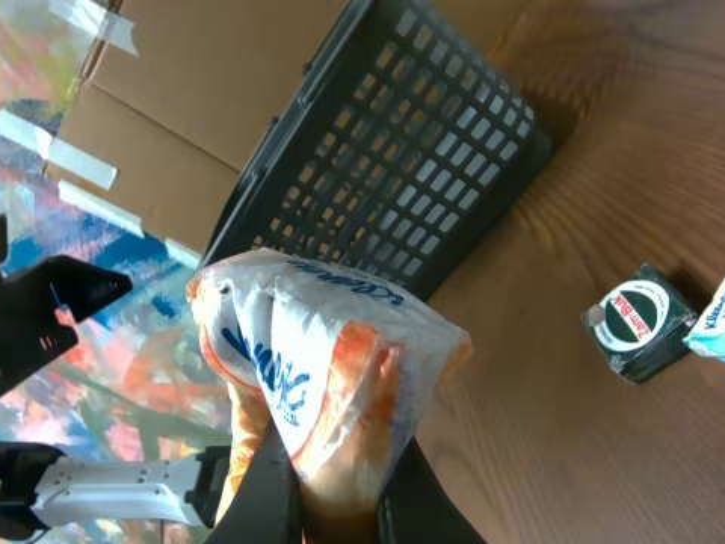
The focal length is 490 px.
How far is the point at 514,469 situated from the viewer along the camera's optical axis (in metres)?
0.413

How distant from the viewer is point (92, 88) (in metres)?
0.844

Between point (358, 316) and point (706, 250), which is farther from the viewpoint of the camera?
point (706, 250)

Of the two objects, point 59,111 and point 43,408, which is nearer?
point 59,111

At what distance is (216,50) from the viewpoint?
2.784ft

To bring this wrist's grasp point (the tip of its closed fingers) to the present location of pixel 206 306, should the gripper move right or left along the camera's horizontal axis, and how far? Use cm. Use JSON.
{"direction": "left", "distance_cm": 1.9}

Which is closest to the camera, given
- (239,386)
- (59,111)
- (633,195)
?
(239,386)

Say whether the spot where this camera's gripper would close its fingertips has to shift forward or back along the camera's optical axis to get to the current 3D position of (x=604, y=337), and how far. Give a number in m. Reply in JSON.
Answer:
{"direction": "forward", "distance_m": 0.282}

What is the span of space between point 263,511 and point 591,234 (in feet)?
1.561

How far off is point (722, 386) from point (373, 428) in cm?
33.8

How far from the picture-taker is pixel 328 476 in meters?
0.063

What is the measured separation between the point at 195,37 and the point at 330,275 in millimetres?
906

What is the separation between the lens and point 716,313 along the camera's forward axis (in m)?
0.311

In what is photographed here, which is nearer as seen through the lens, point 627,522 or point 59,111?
point 627,522

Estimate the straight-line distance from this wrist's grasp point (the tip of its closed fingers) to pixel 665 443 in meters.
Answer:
0.317

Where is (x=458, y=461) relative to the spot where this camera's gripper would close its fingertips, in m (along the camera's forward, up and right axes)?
(0.373, -0.144, 0.097)

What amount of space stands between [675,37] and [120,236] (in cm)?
95.1

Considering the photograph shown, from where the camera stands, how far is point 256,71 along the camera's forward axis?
0.874m

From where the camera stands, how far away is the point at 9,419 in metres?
1.135

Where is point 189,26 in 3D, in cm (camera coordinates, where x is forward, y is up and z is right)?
(82.7, 42.9, -30.2)

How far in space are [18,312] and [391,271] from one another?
1.339 feet

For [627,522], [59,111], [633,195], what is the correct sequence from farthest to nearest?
[59,111]
[633,195]
[627,522]

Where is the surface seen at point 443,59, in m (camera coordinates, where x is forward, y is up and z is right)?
(0.506, 0.216, 0.081)

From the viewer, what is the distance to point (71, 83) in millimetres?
835

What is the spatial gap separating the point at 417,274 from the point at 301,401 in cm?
57.7

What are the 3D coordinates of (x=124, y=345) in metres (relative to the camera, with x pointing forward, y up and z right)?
(1.092, -0.170, -0.552)

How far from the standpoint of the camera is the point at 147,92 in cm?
86.1
